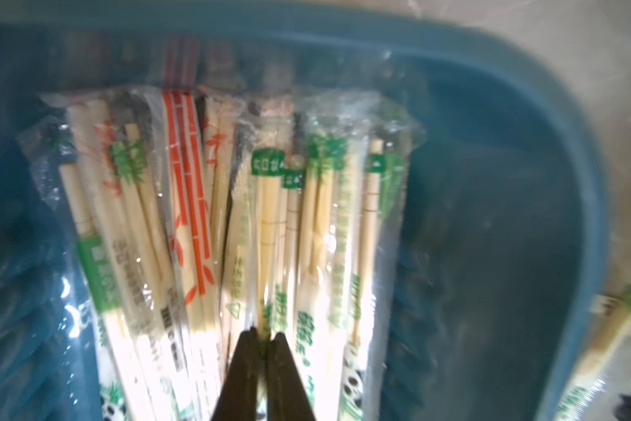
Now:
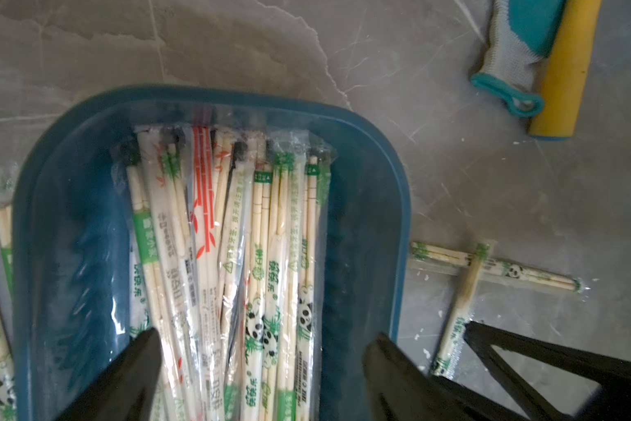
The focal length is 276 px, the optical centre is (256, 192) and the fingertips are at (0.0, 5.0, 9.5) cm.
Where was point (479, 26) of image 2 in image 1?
out of view
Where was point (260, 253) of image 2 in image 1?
[283, 298]
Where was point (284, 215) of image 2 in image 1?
[323, 243]
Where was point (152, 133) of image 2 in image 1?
[92, 108]
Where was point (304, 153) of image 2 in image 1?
[365, 137]
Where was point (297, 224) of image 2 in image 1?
[346, 256]
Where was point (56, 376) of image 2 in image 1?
out of view
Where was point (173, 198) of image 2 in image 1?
[137, 215]
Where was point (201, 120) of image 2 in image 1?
[179, 79]
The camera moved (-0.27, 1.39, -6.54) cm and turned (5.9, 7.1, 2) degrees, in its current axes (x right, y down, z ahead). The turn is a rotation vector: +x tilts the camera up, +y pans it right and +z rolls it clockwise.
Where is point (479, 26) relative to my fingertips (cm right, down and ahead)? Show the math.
Match in image 1: out of view, so can't triangulate
Depth by eye ≈ 20.7 cm
Right of the camera ≈ 16.8 cm
Down from the camera ≈ -11.7 cm
Offset = (right, down, depth) - fingertips = (16.8, -11.7, 20.7) - (0.0, 5.0, 9.5) = (16.8, -16.7, 11.2) cm
Between the fingers? no
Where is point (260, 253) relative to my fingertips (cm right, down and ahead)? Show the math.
Match in image 1: (283, 298)
Lens distortion: small
Without the rotation = (283, 298) rotated by (-5.9, -7.1, -2) degrees = (253, 331)
Shift in y = 331 - 253 = 78 px
Pixels from centre = 331 - 192 = 139 px
Depth = (focal length × move down - pixels from centre × move ahead) / shift = (276 × 1.39 - 139 × (-6.54)) / 78 = (383.64 - (-909.06)) / 78 = 1292.7 / 78 = 16.6 cm
Right of the camera ≈ 0.2 cm
Down from the camera ≈ 3.4 cm
Offset = (right, down, depth) - fingertips = (0.2, 3.4, 16.6) - (0.0, 5.0, 9.5) = (0.2, -1.6, 7.1) cm
Between the fingers? no
